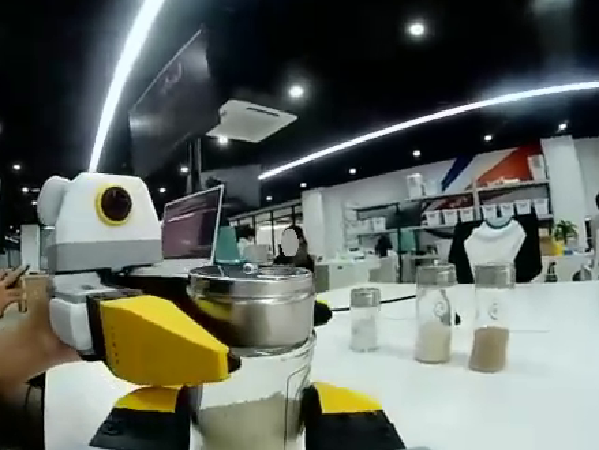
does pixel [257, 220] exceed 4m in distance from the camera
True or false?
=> true
